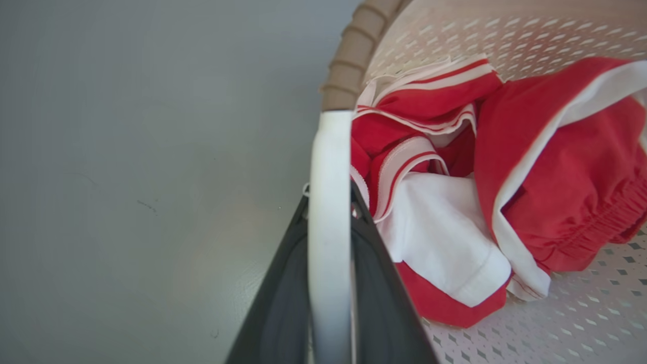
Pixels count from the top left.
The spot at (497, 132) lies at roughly 0.138 m from the camera.
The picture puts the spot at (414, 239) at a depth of 0.155 m.
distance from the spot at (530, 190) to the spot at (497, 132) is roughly 0.040 m
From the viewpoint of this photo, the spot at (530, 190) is 0.142 m away.
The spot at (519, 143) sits 0.123 m from the camera.
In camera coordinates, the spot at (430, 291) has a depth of 0.165 m.
